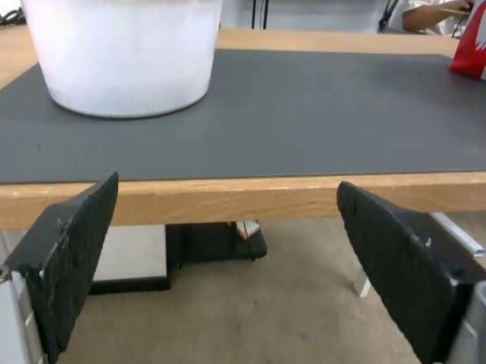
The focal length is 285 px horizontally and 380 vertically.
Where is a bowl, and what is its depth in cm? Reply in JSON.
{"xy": [123, 50], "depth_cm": 25.6}
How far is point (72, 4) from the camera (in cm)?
23.5
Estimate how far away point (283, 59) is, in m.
0.528
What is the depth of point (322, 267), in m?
1.284
